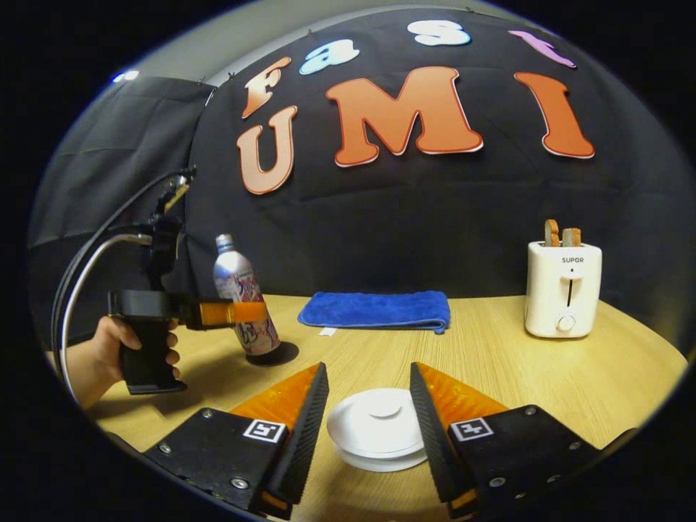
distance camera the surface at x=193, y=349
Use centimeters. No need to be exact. 36 cm
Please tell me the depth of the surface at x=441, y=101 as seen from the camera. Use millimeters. 407 mm
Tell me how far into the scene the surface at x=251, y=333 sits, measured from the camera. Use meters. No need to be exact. 0.29 m
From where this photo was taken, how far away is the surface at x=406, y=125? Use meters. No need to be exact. 0.47 m
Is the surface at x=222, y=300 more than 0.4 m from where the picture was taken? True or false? false
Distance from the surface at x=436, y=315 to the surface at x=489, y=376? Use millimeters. 201 mm
